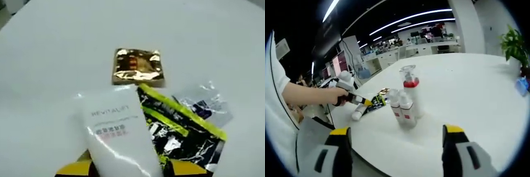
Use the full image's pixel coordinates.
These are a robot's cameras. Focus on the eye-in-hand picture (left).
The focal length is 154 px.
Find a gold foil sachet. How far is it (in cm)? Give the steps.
Location: (137, 65)
Edges: (113, 66), (161, 68)
Apparent span = sqrt((161 - 113)^2 + (68 - 66)^2) = 48 px
Real span: about 6.3 cm
Distance from the camera = focal length * real span / apparent span = 154 * 6.3 / 48 = 20.2 cm
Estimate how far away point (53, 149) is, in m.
0.132
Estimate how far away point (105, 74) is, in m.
0.186
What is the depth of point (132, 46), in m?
0.221
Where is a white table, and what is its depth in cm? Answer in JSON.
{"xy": [24, 98], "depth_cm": 16.0}
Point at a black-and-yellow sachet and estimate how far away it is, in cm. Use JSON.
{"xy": [184, 135], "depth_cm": 14.4}
